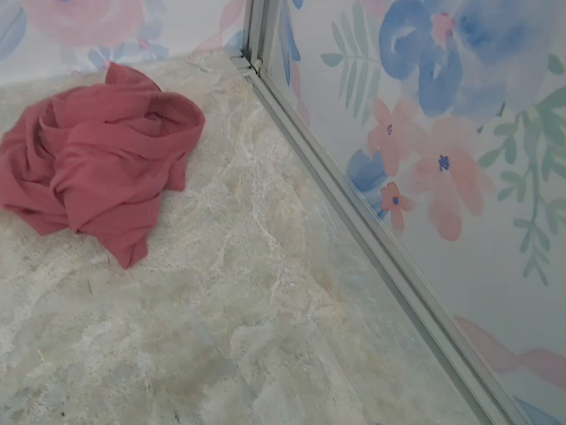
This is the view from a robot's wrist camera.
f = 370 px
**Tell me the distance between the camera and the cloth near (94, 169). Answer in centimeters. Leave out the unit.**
27.4

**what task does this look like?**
It isn't certain, but it may be picking up or folding the crumpled reddish-pink fabric.

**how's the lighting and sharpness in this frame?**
Dim, soft light and slightly blurry.

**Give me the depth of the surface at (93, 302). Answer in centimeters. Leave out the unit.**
27.3

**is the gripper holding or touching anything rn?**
No gripper is visible in the photo, and nothing appears to be held.

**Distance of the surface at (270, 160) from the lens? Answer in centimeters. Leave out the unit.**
41.1

